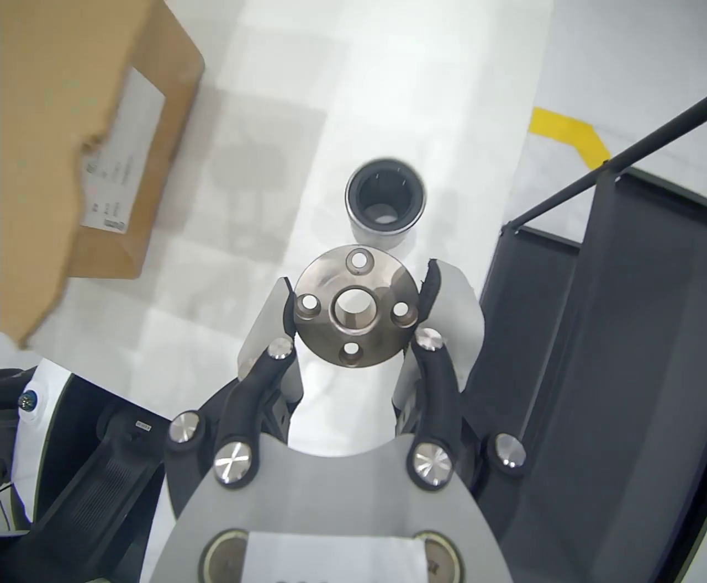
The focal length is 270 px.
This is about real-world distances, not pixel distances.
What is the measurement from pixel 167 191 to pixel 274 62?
165 mm

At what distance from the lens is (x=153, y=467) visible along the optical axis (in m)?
0.549

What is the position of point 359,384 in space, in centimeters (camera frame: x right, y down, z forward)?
(1.2, 9.0, 22.9)

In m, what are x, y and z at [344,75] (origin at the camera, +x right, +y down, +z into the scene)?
(-0.001, -0.193, 0.239)

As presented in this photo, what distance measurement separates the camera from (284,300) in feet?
0.346

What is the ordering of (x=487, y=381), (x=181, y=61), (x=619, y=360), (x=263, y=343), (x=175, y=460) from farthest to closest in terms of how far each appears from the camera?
1. (x=487, y=381)
2. (x=619, y=360)
3. (x=181, y=61)
4. (x=263, y=343)
5. (x=175, y=460)

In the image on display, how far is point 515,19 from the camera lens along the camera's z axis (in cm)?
22.4

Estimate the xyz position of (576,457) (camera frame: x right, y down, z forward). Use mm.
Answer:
(354, 268, 367)

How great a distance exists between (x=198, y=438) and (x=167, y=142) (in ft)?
0.860

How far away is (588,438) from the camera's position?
1.204 ft

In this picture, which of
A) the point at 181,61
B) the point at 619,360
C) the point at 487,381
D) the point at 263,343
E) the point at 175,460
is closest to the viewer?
the point at 175,460

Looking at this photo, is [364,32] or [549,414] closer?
[364,32]

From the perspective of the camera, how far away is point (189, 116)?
253mm

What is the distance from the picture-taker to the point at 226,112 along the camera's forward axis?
250mm

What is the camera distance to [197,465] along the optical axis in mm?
65

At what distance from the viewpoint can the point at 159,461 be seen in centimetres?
55.3

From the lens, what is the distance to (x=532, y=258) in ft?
2.583

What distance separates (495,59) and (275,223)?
0.832 ft

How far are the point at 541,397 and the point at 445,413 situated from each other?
1.485 feet

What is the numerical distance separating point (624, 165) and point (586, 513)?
55.2 centimetres

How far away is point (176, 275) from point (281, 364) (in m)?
0.220

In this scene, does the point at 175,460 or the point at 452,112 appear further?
the point at 452,112
